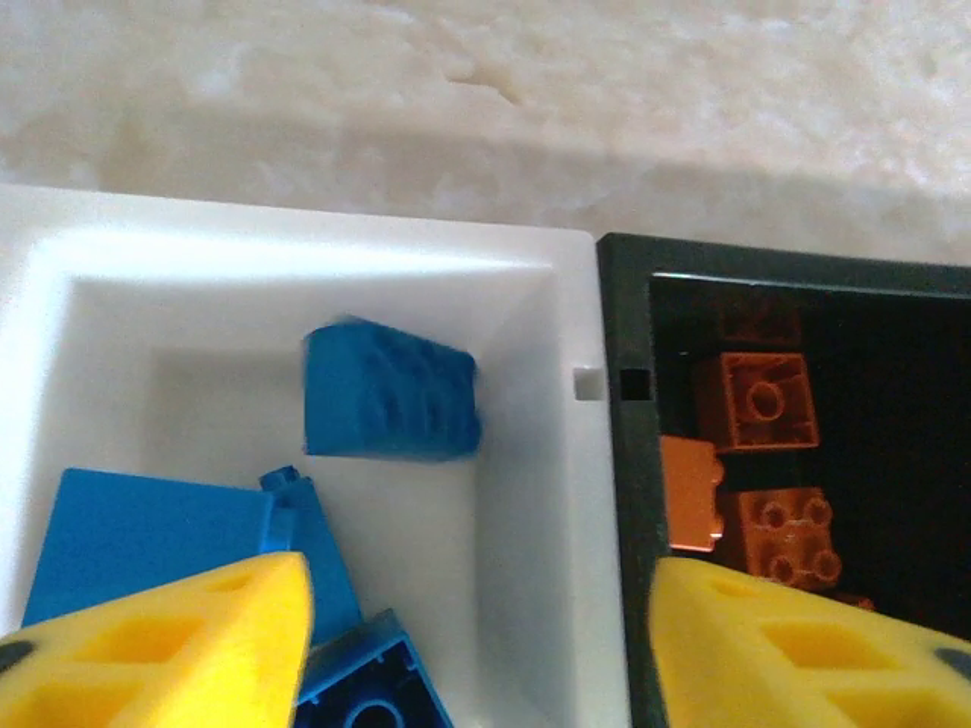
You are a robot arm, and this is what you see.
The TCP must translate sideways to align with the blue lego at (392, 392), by 2.2 cm left.
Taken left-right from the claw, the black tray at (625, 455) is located 2.9 cm right.
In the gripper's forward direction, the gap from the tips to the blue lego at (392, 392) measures 6.3 cm.
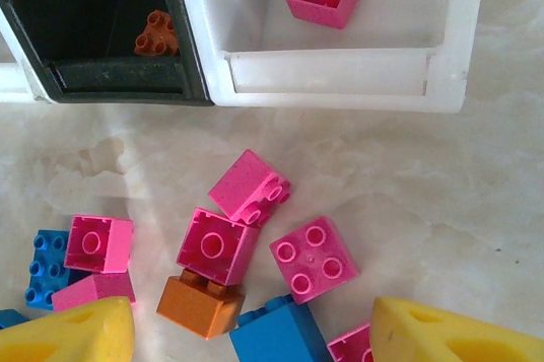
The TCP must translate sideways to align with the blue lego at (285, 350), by 1.5 cm right.
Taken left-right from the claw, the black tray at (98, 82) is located 9.1 cm left.
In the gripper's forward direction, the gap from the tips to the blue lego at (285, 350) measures 5.1 cm.
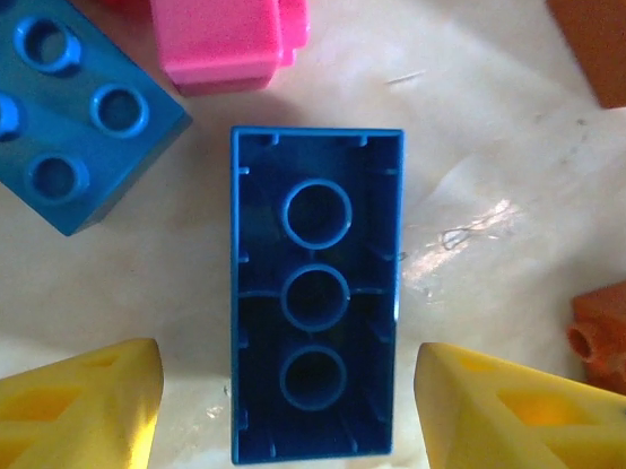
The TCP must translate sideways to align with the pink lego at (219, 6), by 1.1 cm left.
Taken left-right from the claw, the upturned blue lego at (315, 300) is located 0.5 cm right.
